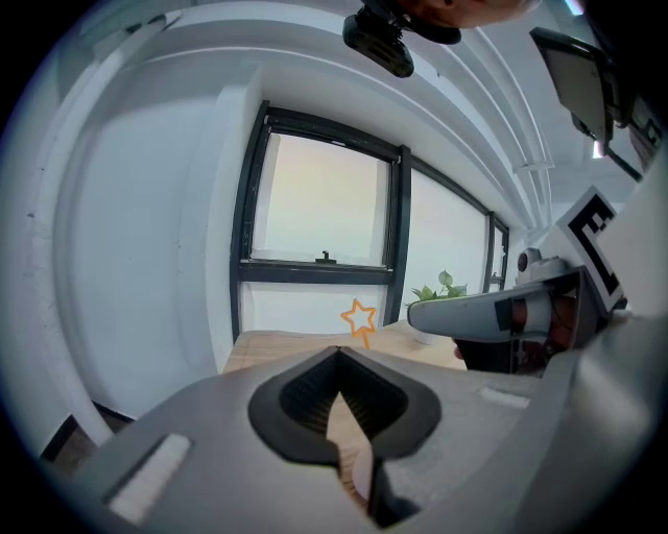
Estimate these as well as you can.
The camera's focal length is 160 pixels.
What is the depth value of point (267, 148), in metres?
It's roughly 0.617 metres from the lens.
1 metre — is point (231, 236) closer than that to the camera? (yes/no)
Yes
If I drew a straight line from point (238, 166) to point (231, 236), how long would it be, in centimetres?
Roughly 28.7 centimetres in a straight line.
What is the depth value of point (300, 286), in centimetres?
76.1 centimetres, roughly.
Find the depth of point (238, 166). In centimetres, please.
Maybe 50.8 centimetres.
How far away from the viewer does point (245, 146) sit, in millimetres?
526 millimetres or so.
